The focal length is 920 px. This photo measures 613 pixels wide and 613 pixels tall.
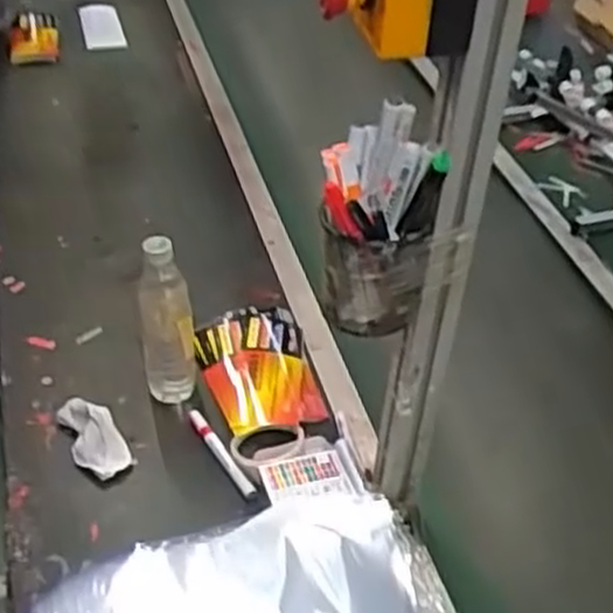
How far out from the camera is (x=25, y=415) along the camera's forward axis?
1.08 m

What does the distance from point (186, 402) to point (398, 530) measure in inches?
12.54

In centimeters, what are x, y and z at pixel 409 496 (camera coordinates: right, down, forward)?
(11.1, 20.6, 98.6)

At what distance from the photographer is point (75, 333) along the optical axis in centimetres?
122.0

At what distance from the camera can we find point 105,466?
1.03 meters

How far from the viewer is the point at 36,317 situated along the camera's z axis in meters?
1.25

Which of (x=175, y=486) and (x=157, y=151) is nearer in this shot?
(x=175, y=486)

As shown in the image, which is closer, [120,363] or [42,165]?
[120,363]

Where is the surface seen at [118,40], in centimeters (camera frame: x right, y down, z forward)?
(-39.0, -54.8, 193.2)

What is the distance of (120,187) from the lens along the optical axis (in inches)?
62.81

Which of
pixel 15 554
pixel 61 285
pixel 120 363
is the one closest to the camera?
pixel 15 554

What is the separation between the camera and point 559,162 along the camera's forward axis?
1.72 m

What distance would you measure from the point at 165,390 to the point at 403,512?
1.076 ft

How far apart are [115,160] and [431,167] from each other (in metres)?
1.07

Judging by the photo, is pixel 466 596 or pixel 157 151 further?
pixel 157 151

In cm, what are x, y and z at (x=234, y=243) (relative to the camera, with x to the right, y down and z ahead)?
(-11.4, -9.8, 144.8)

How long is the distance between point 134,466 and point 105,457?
0.04 meters

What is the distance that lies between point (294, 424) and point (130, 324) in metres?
0.29

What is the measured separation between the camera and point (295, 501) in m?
0.96

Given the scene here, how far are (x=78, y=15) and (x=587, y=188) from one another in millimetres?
1119

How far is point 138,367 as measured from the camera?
114.9 cm

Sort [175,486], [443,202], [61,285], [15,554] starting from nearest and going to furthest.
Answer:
[443,202], [15,554], [175,486], [61,285]

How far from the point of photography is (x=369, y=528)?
0.95 meters
